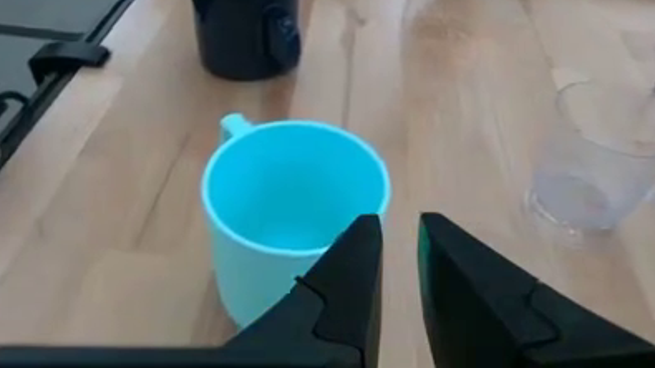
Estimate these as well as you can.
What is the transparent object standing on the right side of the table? It is a clear, empty cup.
Give me the range from the camera to the dark handled mug located at (246, 0). 39.3 cm.
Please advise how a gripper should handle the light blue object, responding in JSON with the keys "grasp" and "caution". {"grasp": "Place one finger inside the rim and one outside, then close gently on the wall.", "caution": "Keep it upright and avoid striking the handle."}
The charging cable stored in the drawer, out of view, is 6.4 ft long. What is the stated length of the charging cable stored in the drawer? The charging cable is stated to be 6.4 ft long.
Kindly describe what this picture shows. The picture shows the black jaws of a gripper above a wooden surface on which stand a light blue mug, a dark cup-like object and a clear cup.
